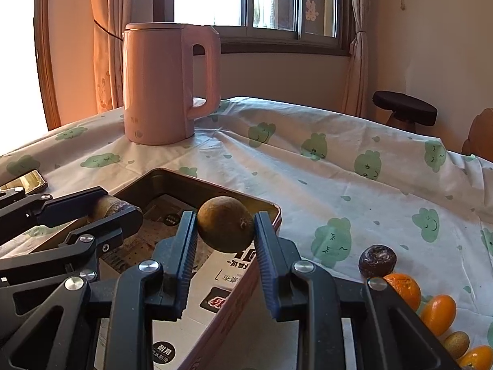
Which side of the round brownish-green fruit @ 225,225, right or left from the camera's view, can a gripper come in from sideways with no risk of bumping the dark wrinkled fruit @ 377,261?

left

If the round brownish-green fruit @ 225,225 were pushed sideways until it fit snugly against the dark wrinkled fruit @ 377,261, which way would it travel in the photo, left or right?

right

First claim: the round brownish-green fruit @ 225,225 is not nearer the camera than the dark wrinkled fruit @ 377,261. Second claim: the dark wrinkled fruit @ 377,261 is not nearer the camera than the round brownish-green fruit @ 225,225. Which is accurate, the first claim or the second claim?

the second claim

